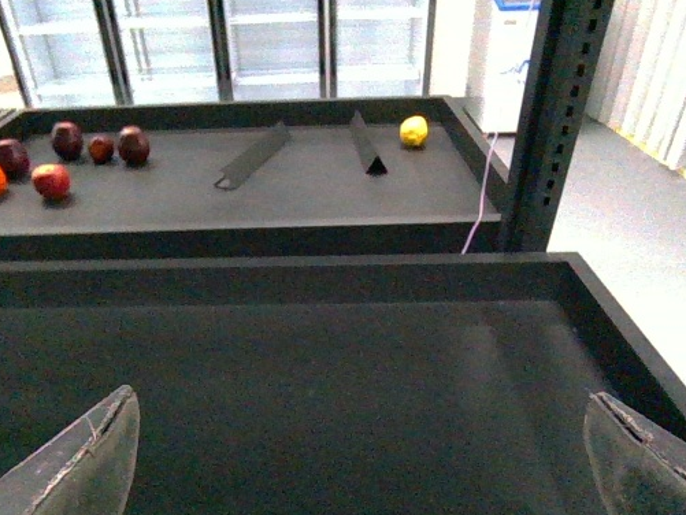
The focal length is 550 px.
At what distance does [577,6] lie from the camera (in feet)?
2.167

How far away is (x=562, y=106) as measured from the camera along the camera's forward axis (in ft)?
2.351

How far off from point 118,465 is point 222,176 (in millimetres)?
1186

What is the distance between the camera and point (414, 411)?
2.072 feet

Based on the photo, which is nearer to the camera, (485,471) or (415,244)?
(485,471)

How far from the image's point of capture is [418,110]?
155.7 centimetres

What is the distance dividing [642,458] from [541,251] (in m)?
0.811

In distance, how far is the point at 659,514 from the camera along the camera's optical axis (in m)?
0.081

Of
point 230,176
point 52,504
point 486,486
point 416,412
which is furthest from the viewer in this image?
point 230,176

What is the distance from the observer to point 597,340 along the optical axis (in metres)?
0.706

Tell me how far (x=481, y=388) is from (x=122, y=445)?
63.0 centimetres

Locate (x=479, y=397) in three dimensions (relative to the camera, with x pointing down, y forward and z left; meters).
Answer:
(0.169, 0.653, -0.164)

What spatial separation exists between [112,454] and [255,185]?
113.9cm

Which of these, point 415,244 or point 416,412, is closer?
point 416,412

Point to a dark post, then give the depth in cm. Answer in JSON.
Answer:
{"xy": [563, 91], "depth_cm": 70.5}

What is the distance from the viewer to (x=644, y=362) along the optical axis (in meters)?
0.612

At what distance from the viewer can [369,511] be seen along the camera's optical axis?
50.8 centimetres

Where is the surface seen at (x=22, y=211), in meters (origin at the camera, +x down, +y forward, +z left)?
(-0.095, 1.089, 0.657)
